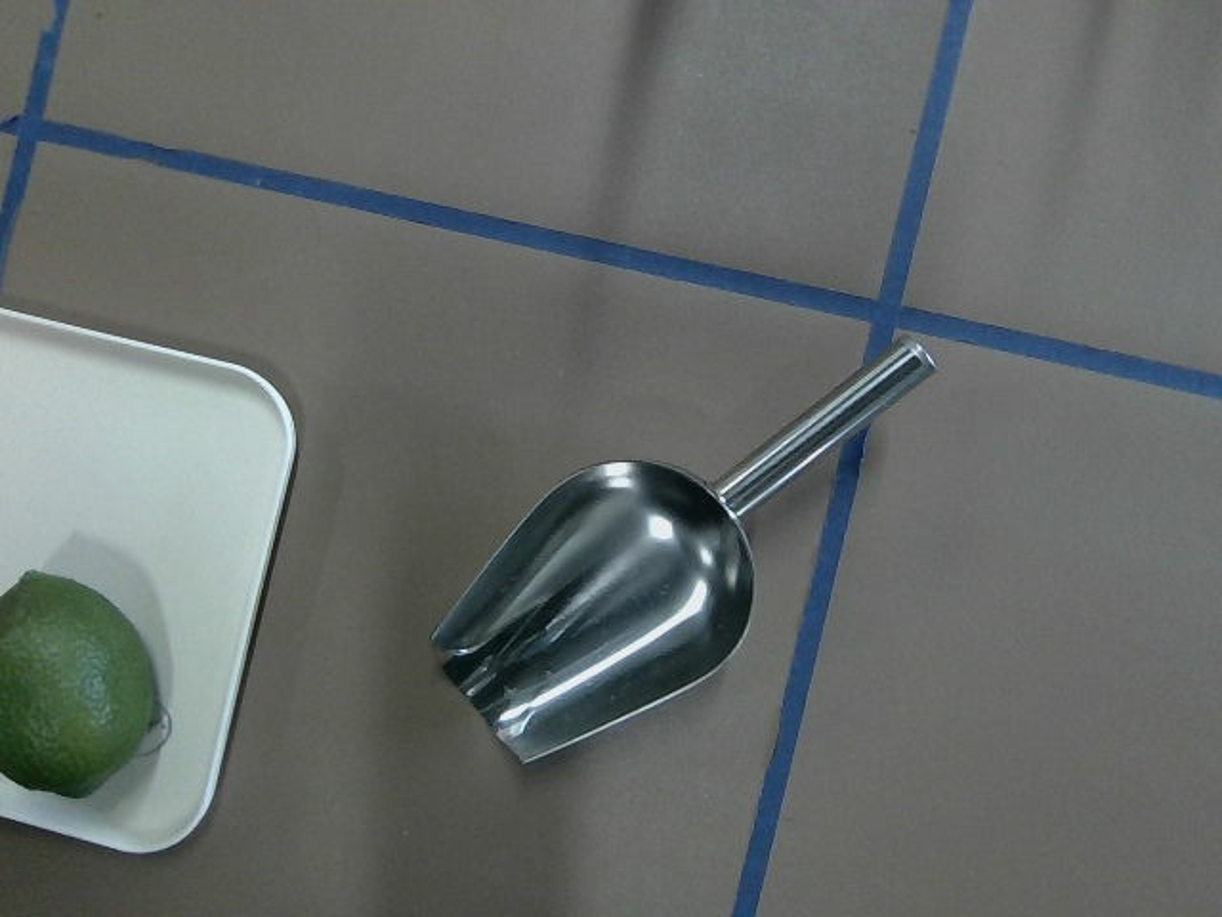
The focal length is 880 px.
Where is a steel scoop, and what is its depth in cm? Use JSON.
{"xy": [613, 600], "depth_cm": 36.6}
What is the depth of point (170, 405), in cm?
40.1
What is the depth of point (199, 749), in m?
0.40
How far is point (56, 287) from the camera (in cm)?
40.8
